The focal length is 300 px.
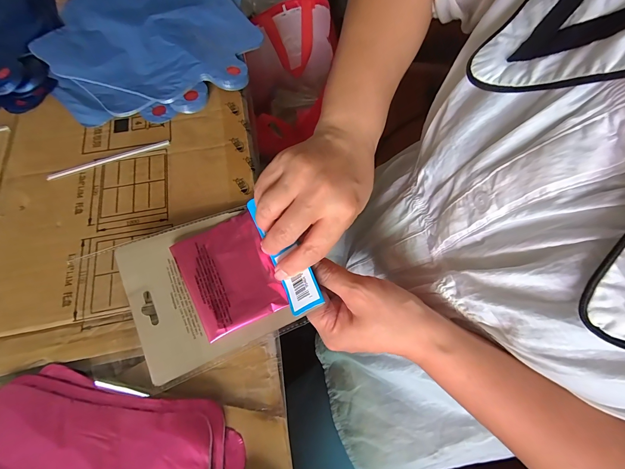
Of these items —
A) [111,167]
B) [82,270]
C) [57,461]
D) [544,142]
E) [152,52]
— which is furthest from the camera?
[152,52]

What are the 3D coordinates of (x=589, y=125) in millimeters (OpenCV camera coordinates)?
(138, -54, 150)

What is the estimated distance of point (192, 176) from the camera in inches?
12.00

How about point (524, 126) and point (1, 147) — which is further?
point (1, 147)

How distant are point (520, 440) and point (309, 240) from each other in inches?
7.71

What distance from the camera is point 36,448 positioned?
205mm

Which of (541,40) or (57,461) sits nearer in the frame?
(541,40)

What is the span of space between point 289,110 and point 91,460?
65.8 cm

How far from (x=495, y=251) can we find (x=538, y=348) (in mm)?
61

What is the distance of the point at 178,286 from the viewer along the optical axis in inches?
9.54

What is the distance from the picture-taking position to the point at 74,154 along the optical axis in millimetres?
314

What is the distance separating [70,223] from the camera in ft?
0.92

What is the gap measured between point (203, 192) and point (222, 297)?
4.41 inches

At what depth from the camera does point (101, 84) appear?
347 millimetres

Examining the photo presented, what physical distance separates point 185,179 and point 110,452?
0.741 ft

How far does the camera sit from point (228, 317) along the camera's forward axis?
23.9 centimetres

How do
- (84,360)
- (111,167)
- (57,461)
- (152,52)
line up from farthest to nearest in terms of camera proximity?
(152,52) > (111,167) > (84,360) > (57,461)

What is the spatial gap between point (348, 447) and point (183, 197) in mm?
349

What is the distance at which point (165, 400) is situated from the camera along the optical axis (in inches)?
8.62

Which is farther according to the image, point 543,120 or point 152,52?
point 152,52

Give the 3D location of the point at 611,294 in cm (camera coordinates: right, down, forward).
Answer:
(13.6, 2.7, 13.7)

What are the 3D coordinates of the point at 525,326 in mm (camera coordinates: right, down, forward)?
(127, 54, 179)

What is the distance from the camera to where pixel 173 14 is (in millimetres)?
390
